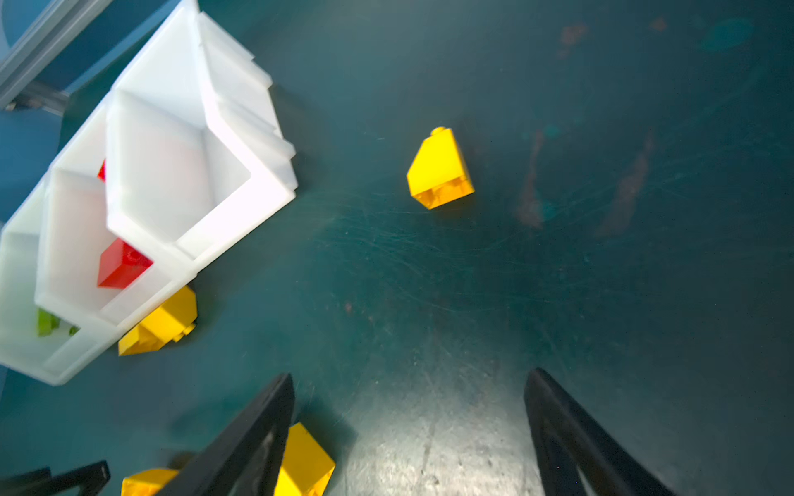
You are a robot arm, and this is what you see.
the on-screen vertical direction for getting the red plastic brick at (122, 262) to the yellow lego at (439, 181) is up
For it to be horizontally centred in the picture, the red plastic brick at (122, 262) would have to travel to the right.
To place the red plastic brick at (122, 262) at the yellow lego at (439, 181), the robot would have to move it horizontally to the right in the image.
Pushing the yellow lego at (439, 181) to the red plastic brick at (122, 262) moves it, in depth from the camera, farther
